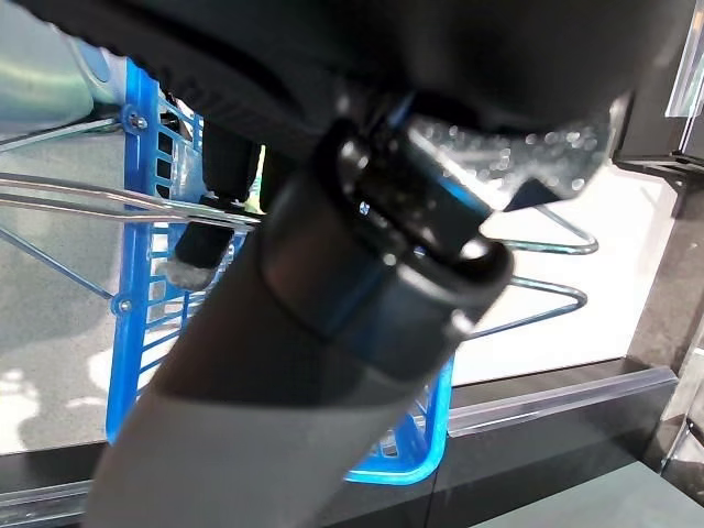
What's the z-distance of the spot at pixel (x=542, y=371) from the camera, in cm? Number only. 90.8
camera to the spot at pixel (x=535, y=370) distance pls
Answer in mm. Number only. 893
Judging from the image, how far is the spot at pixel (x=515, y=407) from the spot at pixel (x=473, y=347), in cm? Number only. 15.3
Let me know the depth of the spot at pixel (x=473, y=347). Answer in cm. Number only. 77.8
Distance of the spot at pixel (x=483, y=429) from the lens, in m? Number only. 0.670
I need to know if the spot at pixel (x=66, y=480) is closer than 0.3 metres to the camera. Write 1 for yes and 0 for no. 0
